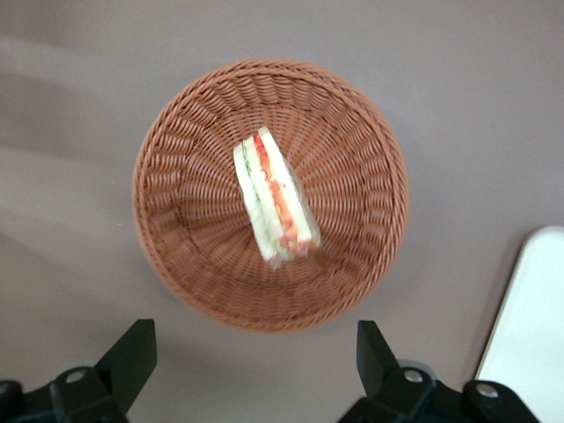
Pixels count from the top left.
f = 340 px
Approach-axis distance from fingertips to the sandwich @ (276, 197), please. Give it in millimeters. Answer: 155 mm
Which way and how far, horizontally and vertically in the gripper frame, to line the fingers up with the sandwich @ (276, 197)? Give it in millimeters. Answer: Right 6 mm and up 44 mm
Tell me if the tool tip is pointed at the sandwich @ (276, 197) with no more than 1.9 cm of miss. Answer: No
